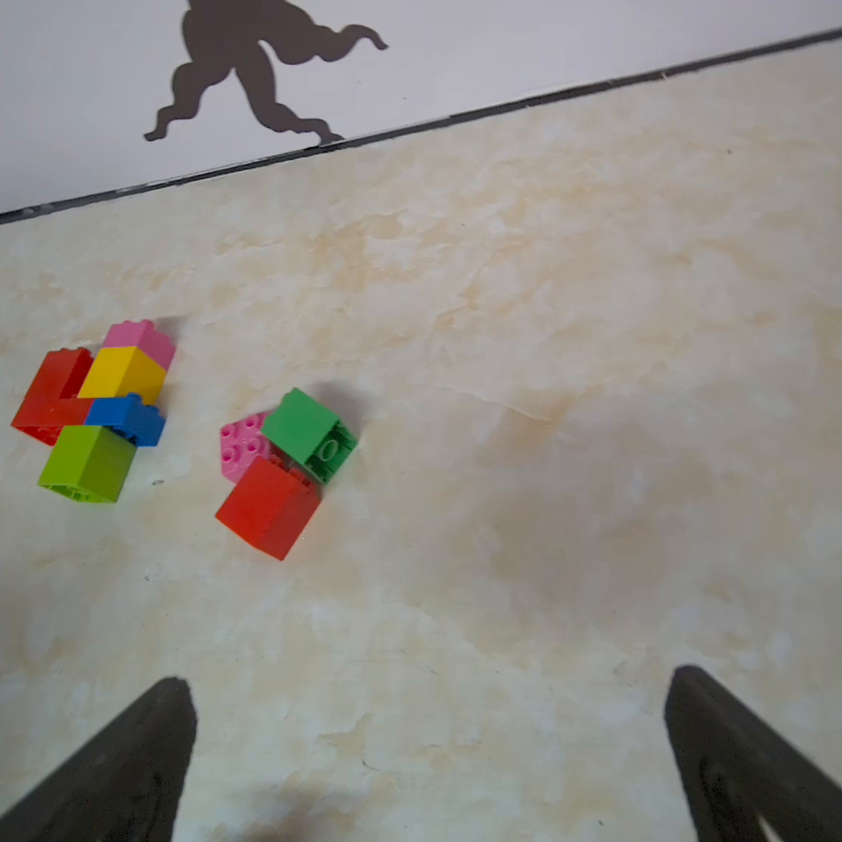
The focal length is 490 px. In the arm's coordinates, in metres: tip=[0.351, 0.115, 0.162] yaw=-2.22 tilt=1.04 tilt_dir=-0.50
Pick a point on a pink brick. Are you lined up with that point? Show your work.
Pink brick: pixel (134, 333)
Spot straight below the gripper: (512, 731)
Gap right in the image ~ -0.245 m
Gap up in the image ~ 0.223 m
Image right, in the arm's axes = (cos(yaw), sin(yaw)) = (cos(-2.22), sin(-2.22)) = (-0.605, -0.797)
Image up, in the arm's axes = (-sin(yaw), cos(yaw)) = (0.797, -0.605)
Move = gap right * image right + gap up * image up = -0.245 * (-0.605, -0.797) + 0.223 * (0.797, -0.605) = (0.326, 0.060) m
Goal = tip + move = (0.351, 0.115) + (0.326, 0.060) = (0.677, 0.175) m
Length of the move = sqrt(0.326**2 + 0.060**2) = 0.331 m
Lined up (within 0.02 m)? 0.331 >= 0.02, so no
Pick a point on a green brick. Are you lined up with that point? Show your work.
Green brick: pixel (90, 461)
Spot straight below the gripper: (512, 731)
Gap right in the image ~ -0.248 m
Gap up in the image ~ 0.133 m
Image right, in the arm's axes = (cos(yaw), sin(yaw)) = (cos(-2.22), sin(-2.22)) = (-0.605, -0.797)
Image up, in the arm's axes = (-sin(yaw), cos(yaw)) = (0.797, -0.605)
Move = gap right * image right + gap up * image up = -0.248 * (-0.605, -0.797) + 0.133 * (0.797, -0.605) = (0.256, 0.117) m
Goal = tip + move = (0.351, 0.115) + (0.256, 0.117) = (0.607, 0.232) m
Length of the move = sqrt(0.256**2 + 0.117**2) = 0.281 m
Lined up (within 0.02 m)? 0.281 >= 0.02, so no
